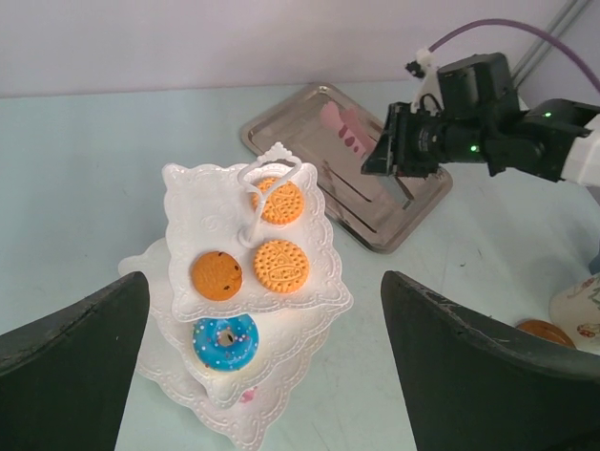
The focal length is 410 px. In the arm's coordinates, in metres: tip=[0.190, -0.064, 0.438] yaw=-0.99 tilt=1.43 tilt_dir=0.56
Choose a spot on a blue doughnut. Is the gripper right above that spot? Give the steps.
Blue doughnut: at (224, 342)
Where the gripper would land: (224, 402)
Error right in the image ≈ -0.003 m
Error up in the image ≈ 0.061 m
Image right, in the arm's axes = (cos(yaw), sin(yaw)) = (cos(-0.99), sin(-0.99)) = (0.549, -0.836)
Image up, in the arm's axes = (-sin(yaw), cos(yaw)) = (0.836, 0.549)
Move = error right · image right + error up · image up = -0.003 · (0.549, -0.836) + 0.061 · (0.836, 0.549) = (0.049, 0.036) m
Goal = tip + move = (0.190, -0.064) + (0.049, 0.036) = (0.239, -0.028) m
Distance to move = √(0.049² + 0.036²) = 0.061 m
Lined up (within 0.02 m)? 0.061 ≥ 0.02, so no
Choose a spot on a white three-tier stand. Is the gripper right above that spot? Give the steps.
White three-tier stand: at (194, 205)
Where the gripper would land: (224, 402)
Error right in the image ≈ -0.040 m
Error up in the image ≈ 0.146 m
Image right, in the arm's axes = (cos(yaw), sin(yaw)) = (cos(-0.99), sin(-0.99)) = (0.549, -0.836)
Image up, in the arm's axes = (-sin(yaw), cos(yaw)) = (0.836, 0.549)
Move = error right · image right + error up · image up = -0.040 · (0.549, -0.836) + 0.146 · (0.836, 0.549) = (0.100, 0.114) m
Goal = tip + move = (0.190, -0.064) + (0.100, 0.114) = (0.290, 0.050) m
Distance to move = √(0.100² + 0.114²) = 0.152 m
Lined up (within 0.02 m)? 0.152 ≥ 0.02, so no
